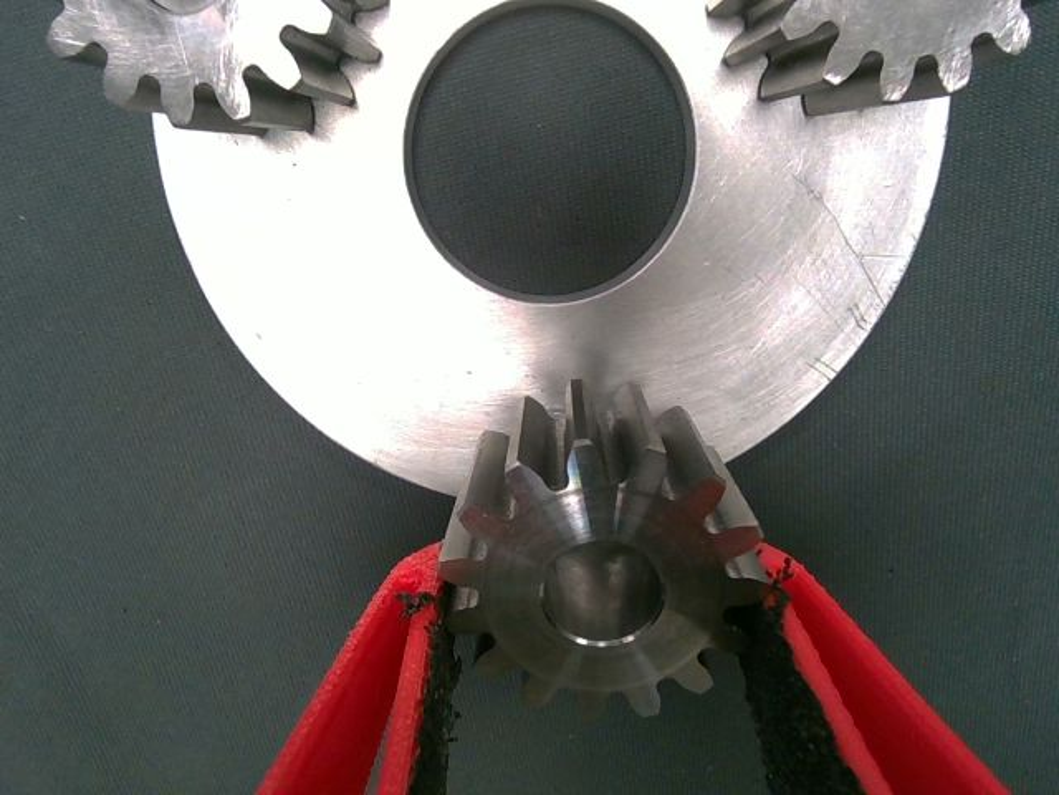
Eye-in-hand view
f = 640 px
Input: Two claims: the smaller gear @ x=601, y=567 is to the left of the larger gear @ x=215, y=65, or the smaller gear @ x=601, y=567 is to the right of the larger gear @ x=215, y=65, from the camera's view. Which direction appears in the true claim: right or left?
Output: Right
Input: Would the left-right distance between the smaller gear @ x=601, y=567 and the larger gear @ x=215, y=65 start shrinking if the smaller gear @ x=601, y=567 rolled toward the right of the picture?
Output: No
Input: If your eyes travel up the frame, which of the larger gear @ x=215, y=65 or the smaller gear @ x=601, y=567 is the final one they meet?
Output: The larger gear
